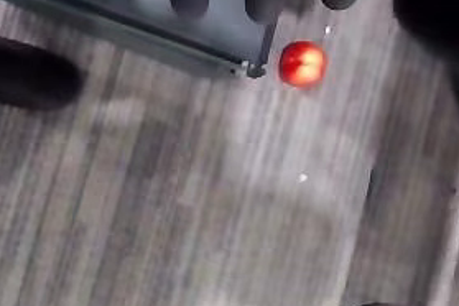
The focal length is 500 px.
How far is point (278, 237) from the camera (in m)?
0.678
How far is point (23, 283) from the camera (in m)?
0.556
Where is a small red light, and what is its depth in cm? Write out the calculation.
Position in the image: (301, 66)
Edge pixels: (280, 59), (325, 68)
Apparent size = sqrt((325 - 280)^2 + (68 - 59)^2) = 46 px
Actual size ≈ 5.9 cm
Depth = focal length * actual size / apparent size = 500 * 5.9 / 46 = 64.1 cm
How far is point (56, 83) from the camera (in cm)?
54.1
